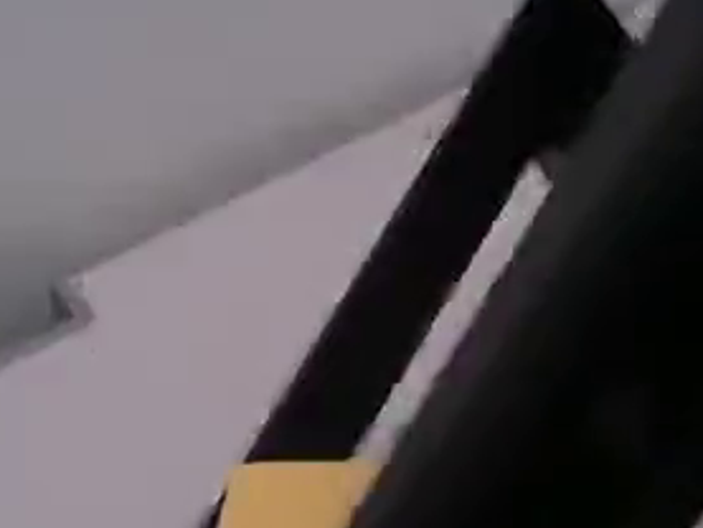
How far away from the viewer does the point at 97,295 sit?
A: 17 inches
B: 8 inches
A

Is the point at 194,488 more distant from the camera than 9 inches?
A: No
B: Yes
B

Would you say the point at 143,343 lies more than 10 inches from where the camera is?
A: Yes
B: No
A

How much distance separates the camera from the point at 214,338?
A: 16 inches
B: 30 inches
A

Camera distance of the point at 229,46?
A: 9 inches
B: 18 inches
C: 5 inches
B

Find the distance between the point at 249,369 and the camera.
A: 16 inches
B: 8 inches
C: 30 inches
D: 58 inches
A

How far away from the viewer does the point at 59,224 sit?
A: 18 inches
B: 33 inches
A

